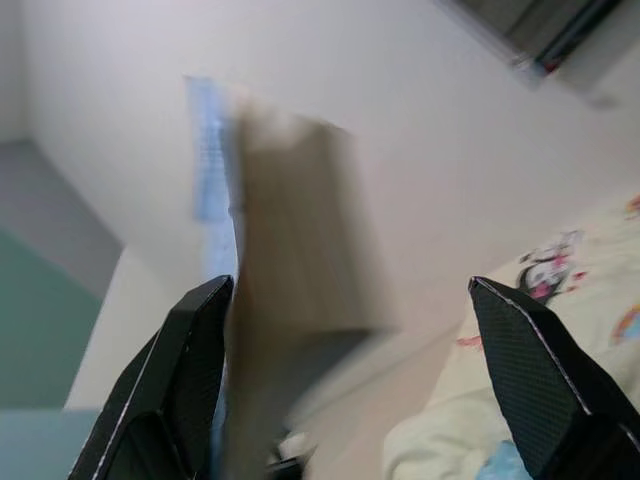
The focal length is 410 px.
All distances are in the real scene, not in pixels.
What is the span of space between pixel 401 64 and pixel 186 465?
0.923 metres

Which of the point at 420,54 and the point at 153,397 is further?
the point at 420,54

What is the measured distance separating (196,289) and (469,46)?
884 millimetres

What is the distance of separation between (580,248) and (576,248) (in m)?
0.013

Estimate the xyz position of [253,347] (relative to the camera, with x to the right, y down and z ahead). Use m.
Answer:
(-0.017, 0.029, 0.104)

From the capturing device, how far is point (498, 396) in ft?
0.319

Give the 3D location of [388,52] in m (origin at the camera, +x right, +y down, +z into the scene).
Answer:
(0.154, -0.397, 0.871)

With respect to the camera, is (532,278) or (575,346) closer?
(575,346)

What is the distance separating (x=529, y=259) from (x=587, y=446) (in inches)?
36.56

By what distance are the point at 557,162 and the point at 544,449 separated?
0.893 metres

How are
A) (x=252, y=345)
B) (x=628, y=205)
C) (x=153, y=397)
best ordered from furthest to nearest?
(x=628, y=205) → (x=252, y=345) → (x=153, y=397)

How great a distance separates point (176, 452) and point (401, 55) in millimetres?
924

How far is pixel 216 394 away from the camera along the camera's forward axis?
8.9 centimetres

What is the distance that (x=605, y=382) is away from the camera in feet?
0.229

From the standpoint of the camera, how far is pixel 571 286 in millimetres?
725

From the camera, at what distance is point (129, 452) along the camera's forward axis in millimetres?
63

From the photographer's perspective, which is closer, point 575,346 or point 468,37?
point 575,346

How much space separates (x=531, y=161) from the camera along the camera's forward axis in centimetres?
83.9

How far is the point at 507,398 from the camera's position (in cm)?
9.1

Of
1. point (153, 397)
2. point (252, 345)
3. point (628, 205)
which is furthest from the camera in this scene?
point (628, 205)

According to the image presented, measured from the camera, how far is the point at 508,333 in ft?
0.300

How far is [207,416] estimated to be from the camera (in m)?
0.083

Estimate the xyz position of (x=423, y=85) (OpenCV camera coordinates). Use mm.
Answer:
(229, -324, 869)
